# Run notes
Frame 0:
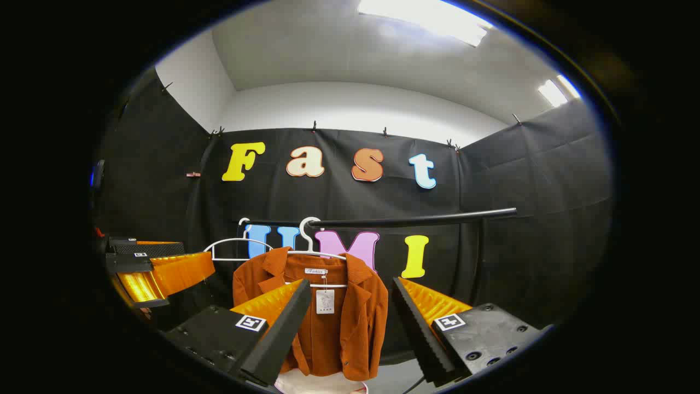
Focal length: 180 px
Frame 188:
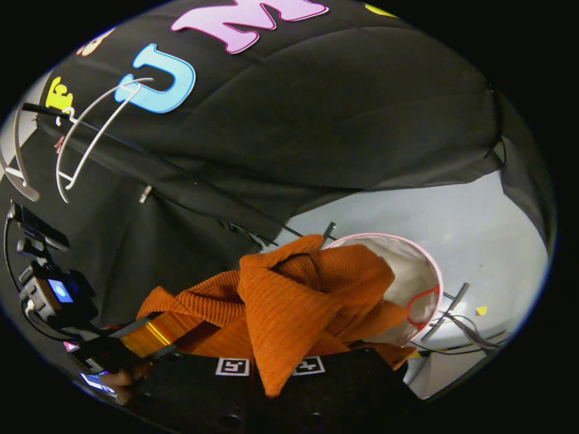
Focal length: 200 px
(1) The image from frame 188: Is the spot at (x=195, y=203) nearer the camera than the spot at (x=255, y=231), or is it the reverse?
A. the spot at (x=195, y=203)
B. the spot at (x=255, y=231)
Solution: A
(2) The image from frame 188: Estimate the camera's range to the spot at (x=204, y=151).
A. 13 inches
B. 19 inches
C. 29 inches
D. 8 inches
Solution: C
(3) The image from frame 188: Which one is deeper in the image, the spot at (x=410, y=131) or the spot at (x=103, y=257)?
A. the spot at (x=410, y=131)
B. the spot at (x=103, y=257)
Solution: B
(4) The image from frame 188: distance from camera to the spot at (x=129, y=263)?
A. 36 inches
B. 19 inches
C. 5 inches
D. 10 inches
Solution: A
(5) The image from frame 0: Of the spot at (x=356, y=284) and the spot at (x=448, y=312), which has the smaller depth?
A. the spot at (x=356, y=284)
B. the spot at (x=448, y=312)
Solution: B
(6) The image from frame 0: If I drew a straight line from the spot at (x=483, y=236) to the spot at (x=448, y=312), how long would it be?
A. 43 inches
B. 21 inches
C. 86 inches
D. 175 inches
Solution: A
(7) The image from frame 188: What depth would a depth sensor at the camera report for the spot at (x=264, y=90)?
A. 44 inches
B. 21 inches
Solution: B
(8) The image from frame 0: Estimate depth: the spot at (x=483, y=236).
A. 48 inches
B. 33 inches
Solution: B
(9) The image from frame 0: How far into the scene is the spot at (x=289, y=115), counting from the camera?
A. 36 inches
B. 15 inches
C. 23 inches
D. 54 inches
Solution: D
